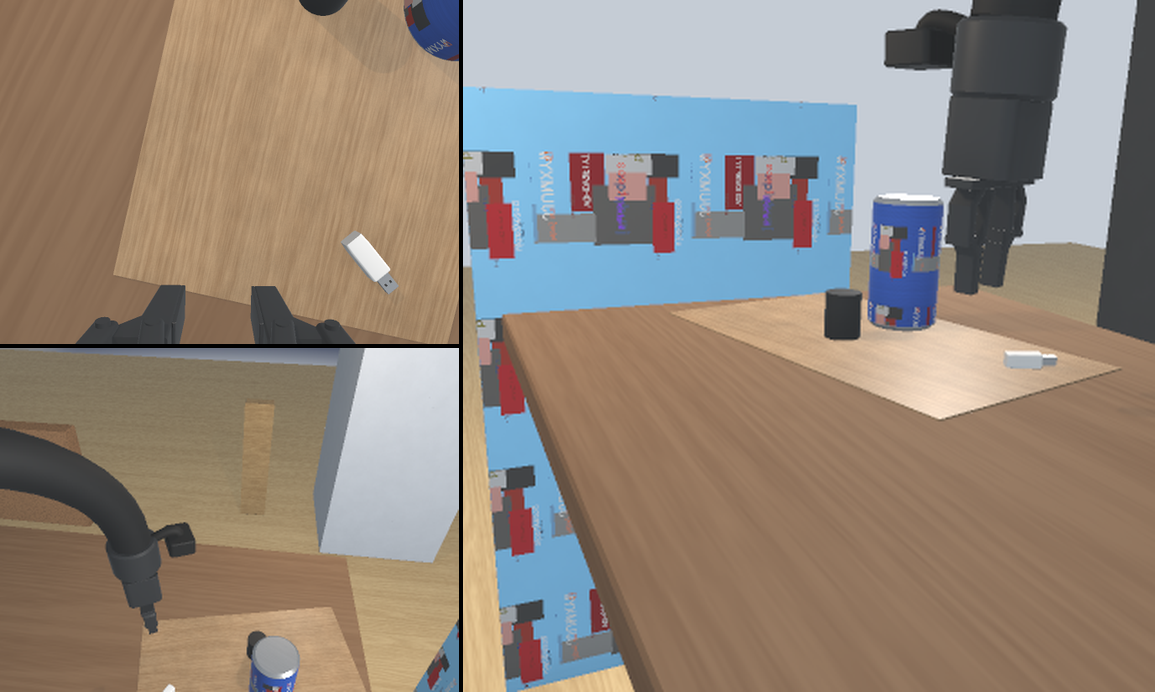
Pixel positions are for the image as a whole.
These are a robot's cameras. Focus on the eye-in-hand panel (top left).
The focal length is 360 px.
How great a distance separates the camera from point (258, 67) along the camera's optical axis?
220 millimetres

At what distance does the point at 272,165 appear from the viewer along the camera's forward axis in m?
0.222

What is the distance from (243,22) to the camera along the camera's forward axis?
0.220 metres

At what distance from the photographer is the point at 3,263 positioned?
22.0 cm

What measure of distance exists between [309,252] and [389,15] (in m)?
0.154

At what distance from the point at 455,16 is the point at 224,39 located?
0.403 feet

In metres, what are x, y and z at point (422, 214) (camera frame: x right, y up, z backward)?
(0.121, -0.027, -0.226)

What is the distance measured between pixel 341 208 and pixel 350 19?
0.116m

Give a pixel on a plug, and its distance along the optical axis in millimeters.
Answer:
[369,261], 214 millimeters

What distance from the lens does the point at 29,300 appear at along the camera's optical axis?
221 mm

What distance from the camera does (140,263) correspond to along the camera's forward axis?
221mm

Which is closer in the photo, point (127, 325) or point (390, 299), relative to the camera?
point (127, 325)

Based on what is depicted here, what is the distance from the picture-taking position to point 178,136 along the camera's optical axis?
8.66 inches

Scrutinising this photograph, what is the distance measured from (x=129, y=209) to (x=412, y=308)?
18.9 cm

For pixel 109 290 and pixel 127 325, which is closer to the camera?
pixel 127 325

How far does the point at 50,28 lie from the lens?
0.713ft

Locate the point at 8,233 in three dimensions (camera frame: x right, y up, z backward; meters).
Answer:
(-0.136, -0.038, -0.219)
